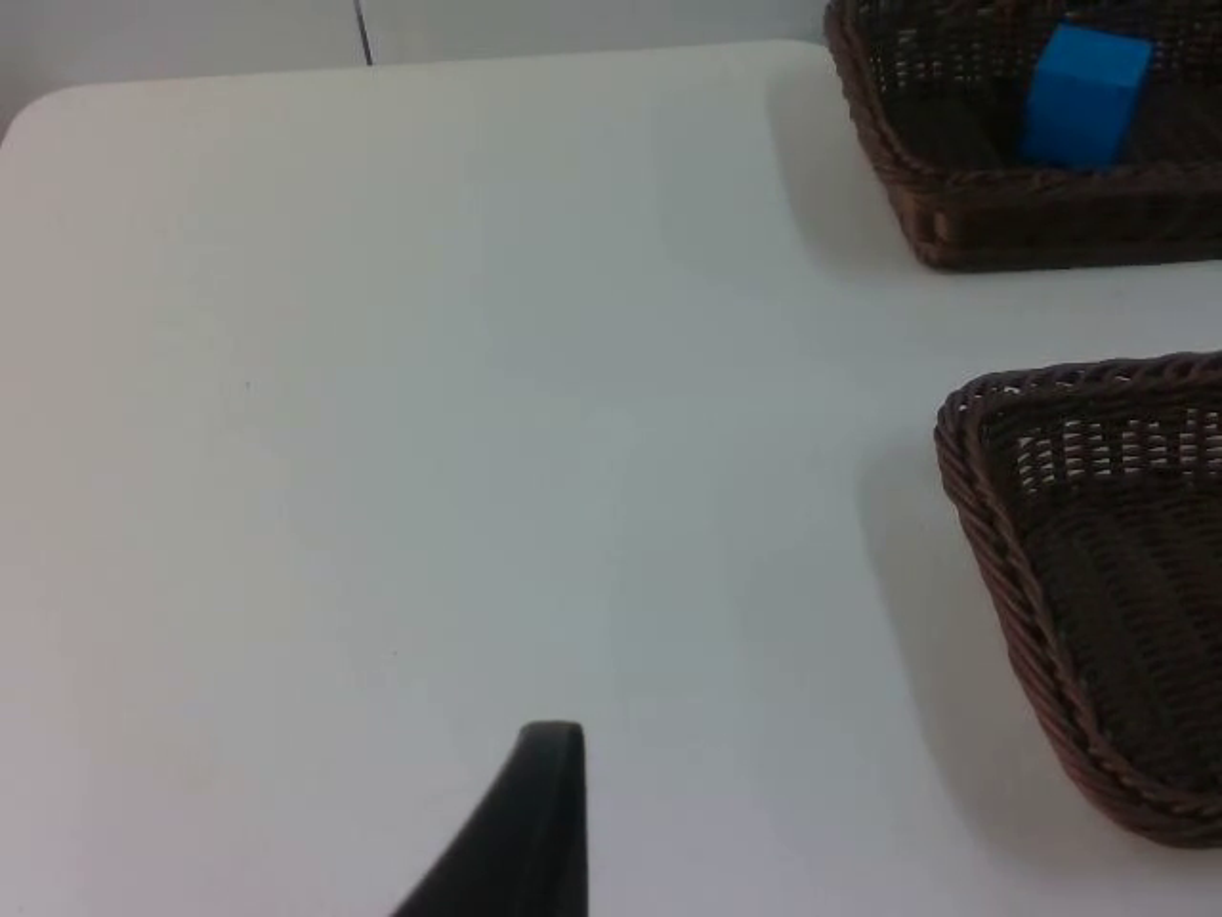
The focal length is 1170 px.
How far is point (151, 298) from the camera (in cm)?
59.8
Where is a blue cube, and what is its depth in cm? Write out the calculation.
Position in the image: (1085, 94)
Edges: (1032, 84), (1133, 114)
Span in the image = sqrt((1133 - 1032)**2 + (114 - 84)**2) = 105 px
True span ~ 5.0 cm
Depth = focal length * true span / span in the image = 1170 * 5.0 / 105 = 55.7 cm
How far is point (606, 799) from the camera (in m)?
0.417
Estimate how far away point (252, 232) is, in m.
0.631
